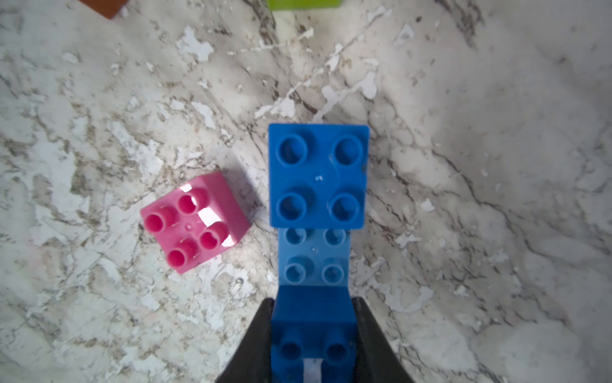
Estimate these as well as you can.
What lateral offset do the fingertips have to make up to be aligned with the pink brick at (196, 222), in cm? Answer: left 4.9
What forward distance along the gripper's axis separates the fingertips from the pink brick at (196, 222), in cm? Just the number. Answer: 1.4
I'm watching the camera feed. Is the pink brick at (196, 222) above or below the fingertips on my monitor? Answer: above
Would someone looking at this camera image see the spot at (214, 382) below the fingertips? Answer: yes
